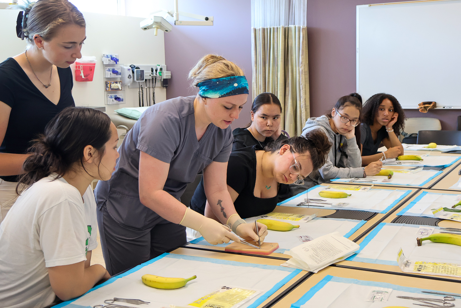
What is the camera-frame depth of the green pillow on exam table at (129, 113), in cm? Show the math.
Edge pixels: (114, 110), (146, 109)
Actual size across the view ≈ 35.8 cm
Apparent size = √((146 - 114)² + (110 - 109)²) = 32 px
Focal length ≈ 400 px
Depth = focal length × actual size / apparent size = 400 × 35.8 / 32 = 447.5 cm
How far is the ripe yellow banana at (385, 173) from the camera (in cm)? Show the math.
Edge pixels: (377, 173), (391, 177)
Actual size across the view ≈ 9.5 cm
Apparent size = √((391 - 377)² + (177 - 173)²) = 15 px
Depth = focal length × actual size / apparent size = 400 × 9.5 / 15 = 253.3 cm
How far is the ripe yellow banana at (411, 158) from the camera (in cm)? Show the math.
Edge pixels: (396, 158), (423, 159)
Actual size across the view ≈ 20.5 cm
Apparent size = √((423 - 396)² + (159 - 158)²) = 27 px
Depth = focal length × actual size / apparent size = 400 × 20.5 / 27 = 303.7 cm
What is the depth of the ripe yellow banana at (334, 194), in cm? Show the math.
Edge pixels: (318, 193), (350, 195)
Actual size across the view ≈ 16.3 cm
Apparent size = √((350 - 318)² + (195 - 193)²) = 32 px
Depth = focal length × actual size / apparent size = 400 × 16.3 / 32 = 203.8 cm
